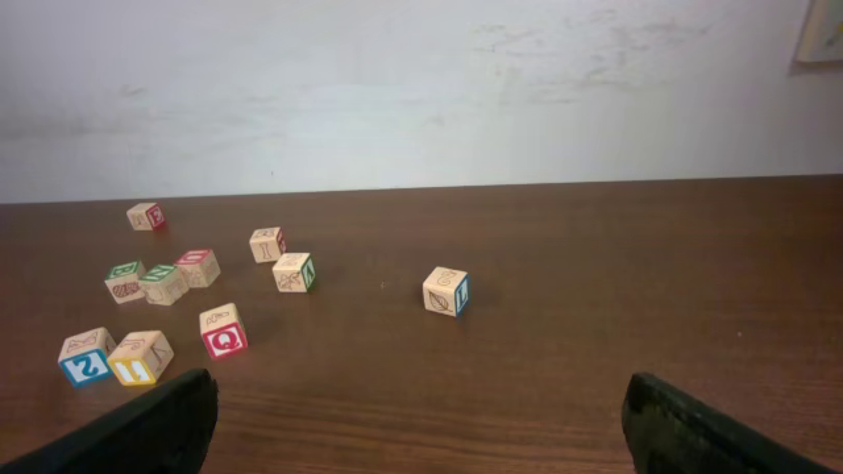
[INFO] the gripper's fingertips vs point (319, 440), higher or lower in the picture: Higher.
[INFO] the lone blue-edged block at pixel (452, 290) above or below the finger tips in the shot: Above.
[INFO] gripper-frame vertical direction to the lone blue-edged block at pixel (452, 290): Down.
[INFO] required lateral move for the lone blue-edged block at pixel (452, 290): Right.
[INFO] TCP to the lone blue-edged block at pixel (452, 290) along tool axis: 24.0 centimetres.
